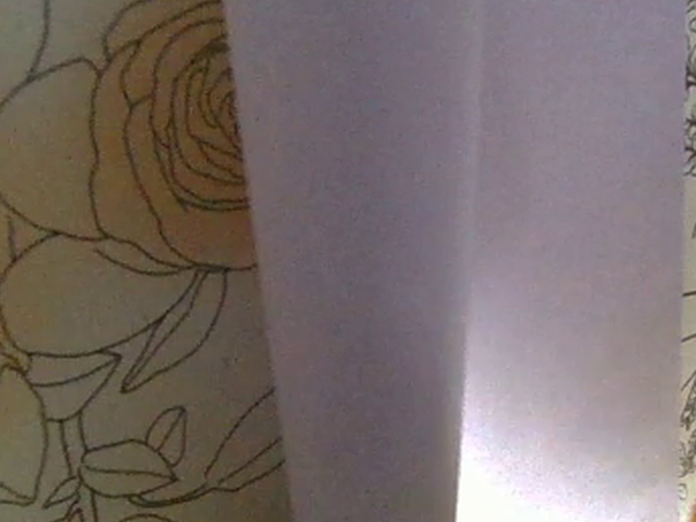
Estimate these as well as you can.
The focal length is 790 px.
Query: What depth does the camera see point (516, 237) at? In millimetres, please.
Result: 100 mm
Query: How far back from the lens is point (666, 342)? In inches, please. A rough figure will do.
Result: 5 in
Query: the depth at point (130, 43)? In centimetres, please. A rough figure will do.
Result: 7 cm
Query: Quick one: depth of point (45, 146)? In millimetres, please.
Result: 64 mm
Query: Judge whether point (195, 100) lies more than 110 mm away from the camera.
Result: nope
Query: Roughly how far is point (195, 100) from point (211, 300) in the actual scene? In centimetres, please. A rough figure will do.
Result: 2 cm
